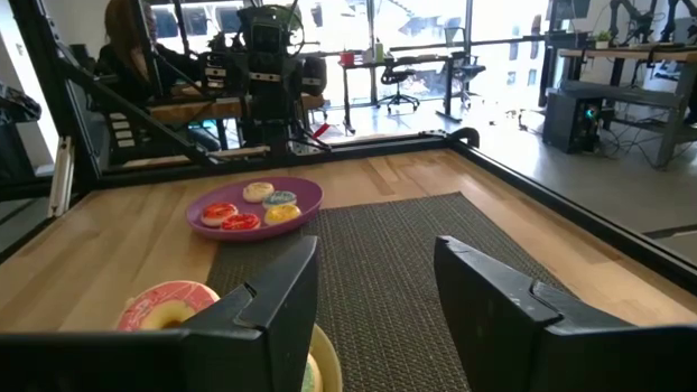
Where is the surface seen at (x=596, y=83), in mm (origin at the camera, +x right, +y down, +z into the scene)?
(2348, -1066, 3414)

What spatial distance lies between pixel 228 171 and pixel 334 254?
382mm

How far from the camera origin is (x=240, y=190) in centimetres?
59.9

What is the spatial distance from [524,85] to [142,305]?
16.301ft

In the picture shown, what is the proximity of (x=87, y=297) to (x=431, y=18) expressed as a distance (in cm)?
474.9

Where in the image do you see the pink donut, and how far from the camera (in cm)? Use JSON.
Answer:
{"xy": [166, 306], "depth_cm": 28.6}

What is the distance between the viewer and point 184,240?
1.588ft

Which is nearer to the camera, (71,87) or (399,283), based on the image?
(399,283)

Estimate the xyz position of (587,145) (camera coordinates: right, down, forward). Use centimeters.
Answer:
(215.1, -45.9, 325.0)

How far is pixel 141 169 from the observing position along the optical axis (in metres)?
0.732

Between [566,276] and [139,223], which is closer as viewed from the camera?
[566,276]

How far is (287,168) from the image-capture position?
2.419 ft

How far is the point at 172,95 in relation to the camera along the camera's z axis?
5.345 feet

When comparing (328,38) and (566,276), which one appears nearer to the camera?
(566,276)

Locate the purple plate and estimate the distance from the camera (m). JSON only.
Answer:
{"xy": [306, 193], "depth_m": 0.573}

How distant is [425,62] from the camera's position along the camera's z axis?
4.478 meters

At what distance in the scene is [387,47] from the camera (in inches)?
175.16

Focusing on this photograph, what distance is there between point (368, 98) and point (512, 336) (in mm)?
4767

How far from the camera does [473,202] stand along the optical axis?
0.542 metres
